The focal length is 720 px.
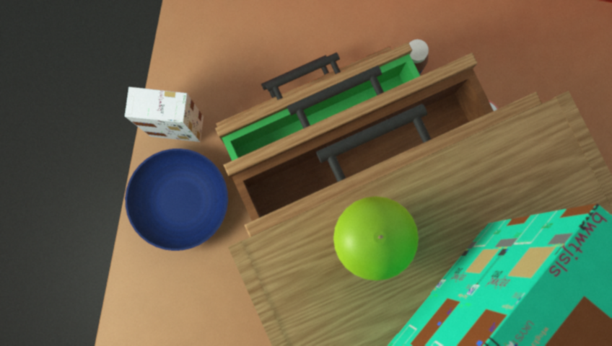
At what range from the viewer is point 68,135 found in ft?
6.368

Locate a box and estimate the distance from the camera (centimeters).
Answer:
(164, 114), 94.0 centimeters

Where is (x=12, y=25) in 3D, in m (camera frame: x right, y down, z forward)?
(-0.803, -0.404, 1.976)

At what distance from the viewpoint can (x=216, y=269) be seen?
1.076m

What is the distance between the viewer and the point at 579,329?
13.94 inches

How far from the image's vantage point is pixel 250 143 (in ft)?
3.225

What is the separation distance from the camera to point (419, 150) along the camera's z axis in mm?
598

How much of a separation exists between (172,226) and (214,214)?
68 millimetres

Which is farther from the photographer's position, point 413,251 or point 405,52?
point 405,52

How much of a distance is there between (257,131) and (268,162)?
8.96 inches

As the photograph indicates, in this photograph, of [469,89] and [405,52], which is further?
[405,52]

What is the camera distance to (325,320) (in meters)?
0.567

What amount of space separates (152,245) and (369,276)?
1.886 ft

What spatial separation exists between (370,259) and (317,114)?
1.612ft

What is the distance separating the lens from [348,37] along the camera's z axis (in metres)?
1.119

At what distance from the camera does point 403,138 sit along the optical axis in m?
0.783

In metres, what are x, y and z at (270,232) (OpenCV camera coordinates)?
(-0.028, 0.047, 0.575)

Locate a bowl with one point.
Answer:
(176, 199)

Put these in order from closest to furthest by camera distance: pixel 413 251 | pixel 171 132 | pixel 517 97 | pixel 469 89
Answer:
pixel 413 251 → pixel 469 89 → pixel 171 132 → pixel 517 97
